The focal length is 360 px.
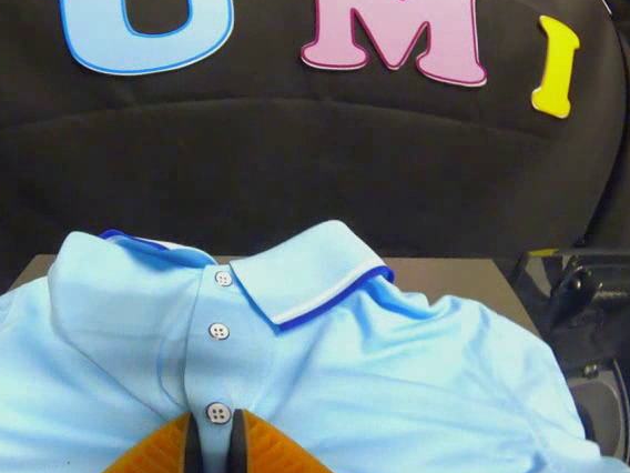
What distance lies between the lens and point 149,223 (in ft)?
2.189

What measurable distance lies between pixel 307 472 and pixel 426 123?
693 mm

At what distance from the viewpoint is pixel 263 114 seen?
58.9 cm

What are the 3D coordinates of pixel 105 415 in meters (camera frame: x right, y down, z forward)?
(-0.090, 0.093, 0.121)

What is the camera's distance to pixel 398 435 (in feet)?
0.438

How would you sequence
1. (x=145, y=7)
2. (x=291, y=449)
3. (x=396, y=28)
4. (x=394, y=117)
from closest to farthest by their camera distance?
(x=291, y=449)
(x=145, y=7)
(x=396, y=28)
(x=394, y=117)

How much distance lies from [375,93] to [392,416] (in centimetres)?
60.6

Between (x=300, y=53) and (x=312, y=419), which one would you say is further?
(x=300, y=53)

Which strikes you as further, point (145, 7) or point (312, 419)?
point (145, 7)

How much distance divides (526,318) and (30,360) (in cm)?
30.7

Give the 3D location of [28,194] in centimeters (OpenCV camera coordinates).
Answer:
(-58.1, -11.8, 56.2)

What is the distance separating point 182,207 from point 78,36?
44.0cm

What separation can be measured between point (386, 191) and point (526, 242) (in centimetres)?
52.5

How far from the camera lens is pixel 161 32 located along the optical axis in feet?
1.500

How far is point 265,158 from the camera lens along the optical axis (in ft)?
2.098

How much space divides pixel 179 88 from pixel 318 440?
599 millimetres

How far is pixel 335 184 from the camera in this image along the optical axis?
700mm

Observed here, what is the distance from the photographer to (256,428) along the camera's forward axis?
119mm

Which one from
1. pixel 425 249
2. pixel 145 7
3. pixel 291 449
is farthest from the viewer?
pixel 425 249

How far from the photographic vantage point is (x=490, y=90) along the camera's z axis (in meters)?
0.623

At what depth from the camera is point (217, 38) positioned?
48.7 centimetres

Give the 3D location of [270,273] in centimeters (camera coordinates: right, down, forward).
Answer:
(-2.6, 2.4, 20.3)

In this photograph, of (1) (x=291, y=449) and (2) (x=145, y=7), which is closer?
(1) (x=291, y=449)
